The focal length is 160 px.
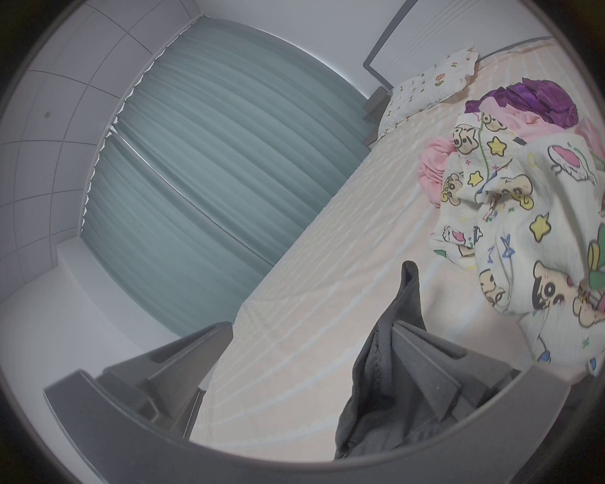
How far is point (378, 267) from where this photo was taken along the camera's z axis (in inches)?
10.83

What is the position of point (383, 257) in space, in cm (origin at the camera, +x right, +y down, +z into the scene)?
(14.9, 2.7, 28.1)

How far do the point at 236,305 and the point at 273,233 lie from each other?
0.870m

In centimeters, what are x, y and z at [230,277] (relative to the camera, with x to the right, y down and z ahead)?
(-68.4, 33.7, 147.0)

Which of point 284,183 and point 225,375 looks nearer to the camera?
point 225,375

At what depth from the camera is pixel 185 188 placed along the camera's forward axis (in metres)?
1.204

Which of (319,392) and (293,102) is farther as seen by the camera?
(293,102)

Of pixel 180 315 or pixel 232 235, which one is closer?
pixel 232 235

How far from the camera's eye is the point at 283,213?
1347mm

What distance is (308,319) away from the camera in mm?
350

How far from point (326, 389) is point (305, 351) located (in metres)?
0.099

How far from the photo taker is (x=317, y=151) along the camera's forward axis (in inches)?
48.55

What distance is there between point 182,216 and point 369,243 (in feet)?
5.116

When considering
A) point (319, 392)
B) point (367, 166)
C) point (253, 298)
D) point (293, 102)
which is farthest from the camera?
point (293, 102)

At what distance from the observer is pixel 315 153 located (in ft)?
4.060

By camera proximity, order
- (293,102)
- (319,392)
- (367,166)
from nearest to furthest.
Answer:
(319,392)
(367,166)
(293,102)

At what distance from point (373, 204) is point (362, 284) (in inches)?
10.61

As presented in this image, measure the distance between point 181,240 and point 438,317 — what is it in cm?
176.2

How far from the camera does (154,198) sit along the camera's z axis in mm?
1189

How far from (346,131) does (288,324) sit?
148.4 centimetres

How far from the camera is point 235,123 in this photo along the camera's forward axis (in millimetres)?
1103

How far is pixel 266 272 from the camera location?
147.1 cm

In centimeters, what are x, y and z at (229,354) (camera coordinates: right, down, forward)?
(-33.1, 51.3, 61.9)
